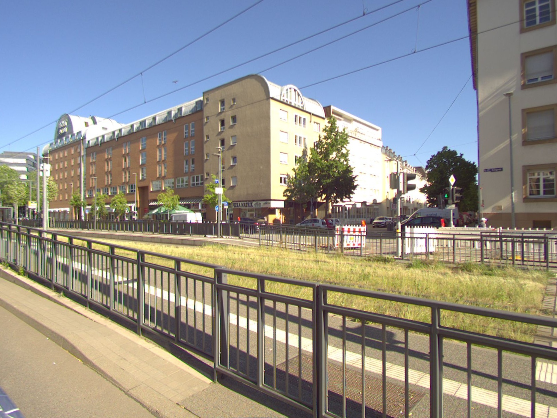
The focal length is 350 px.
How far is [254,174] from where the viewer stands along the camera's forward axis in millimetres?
44501

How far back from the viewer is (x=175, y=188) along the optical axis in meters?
56.5

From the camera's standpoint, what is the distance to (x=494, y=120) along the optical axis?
21.4m

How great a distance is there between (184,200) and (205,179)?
7.65m

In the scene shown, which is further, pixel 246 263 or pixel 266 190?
pixel 266 190

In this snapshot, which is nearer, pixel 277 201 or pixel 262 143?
pixel 262 143

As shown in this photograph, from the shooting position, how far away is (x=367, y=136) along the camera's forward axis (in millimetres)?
69354

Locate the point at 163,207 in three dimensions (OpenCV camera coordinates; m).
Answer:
(-15.91, -0.17, 47.18)

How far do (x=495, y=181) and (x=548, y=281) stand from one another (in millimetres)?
15046

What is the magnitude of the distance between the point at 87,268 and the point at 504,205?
22.1 metres

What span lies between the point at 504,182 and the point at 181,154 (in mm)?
45423

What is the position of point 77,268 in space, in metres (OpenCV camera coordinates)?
(-4.54, 1.30, 7.62)

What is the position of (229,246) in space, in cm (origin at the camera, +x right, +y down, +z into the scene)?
(-218, 164, 1538)

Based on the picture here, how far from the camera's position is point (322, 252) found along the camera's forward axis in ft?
41.8

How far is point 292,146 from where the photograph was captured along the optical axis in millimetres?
46560

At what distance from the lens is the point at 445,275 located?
8.85 metres

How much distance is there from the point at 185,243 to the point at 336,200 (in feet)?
109

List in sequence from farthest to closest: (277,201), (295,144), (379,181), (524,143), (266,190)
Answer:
(379,181)
(295,144)
(277,201)
(266,190)
(524,143)

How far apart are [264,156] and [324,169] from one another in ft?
25.0

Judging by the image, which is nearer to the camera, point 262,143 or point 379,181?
point 262,143

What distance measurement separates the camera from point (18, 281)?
6406 mm

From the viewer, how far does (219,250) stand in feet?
50.2

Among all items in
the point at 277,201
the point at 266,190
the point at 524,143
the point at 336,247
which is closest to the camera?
the point at 336,247
